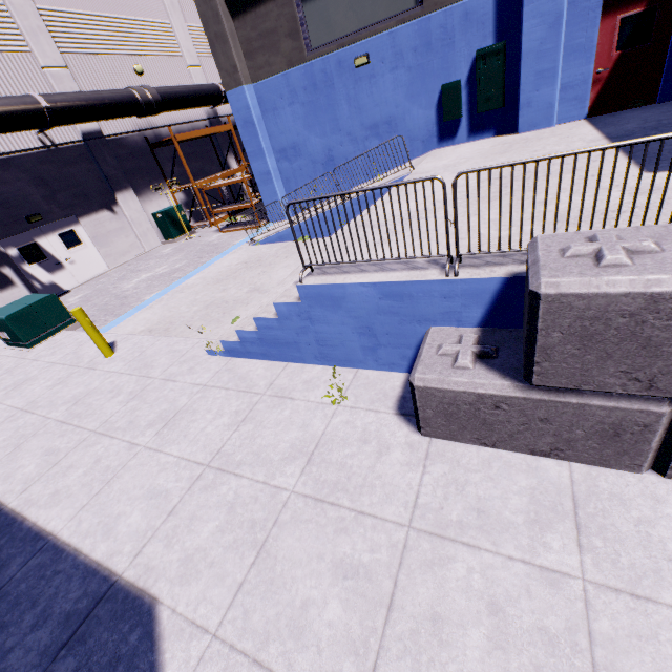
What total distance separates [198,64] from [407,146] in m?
15.6

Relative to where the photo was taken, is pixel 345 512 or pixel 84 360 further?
pixel 84 360

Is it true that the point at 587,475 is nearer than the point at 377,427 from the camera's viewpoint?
Yes

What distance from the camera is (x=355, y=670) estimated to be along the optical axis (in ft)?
7.49

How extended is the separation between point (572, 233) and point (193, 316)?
7.90m

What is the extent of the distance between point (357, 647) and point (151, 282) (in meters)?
12.6

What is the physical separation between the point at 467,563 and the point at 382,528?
2.36 ft

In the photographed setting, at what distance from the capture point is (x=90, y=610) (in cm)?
303

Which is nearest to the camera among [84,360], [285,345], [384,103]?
[285,345]

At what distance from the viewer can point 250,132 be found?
13406mm

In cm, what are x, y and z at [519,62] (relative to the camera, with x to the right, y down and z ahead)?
(505, -754, 926)

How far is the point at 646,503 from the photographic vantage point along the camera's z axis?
8.78 ft

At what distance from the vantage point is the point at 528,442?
3.16 m

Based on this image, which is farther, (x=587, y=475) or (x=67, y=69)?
(x=67, y=69)

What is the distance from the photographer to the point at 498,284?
135 inches

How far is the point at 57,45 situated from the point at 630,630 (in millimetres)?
22100

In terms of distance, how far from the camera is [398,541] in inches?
114

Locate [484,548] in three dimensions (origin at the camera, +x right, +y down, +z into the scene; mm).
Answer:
(1188, 1701, 2688)

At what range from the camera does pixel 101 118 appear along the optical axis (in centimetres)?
1393

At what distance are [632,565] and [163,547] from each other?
399 cm

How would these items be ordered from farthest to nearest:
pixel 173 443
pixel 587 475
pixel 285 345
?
pixel 285 345, pixel 173 443, pixel 587 475

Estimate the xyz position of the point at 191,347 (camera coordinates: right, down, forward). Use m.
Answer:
(-2.94, 0.22, 6.84)

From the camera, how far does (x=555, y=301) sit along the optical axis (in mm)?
2320
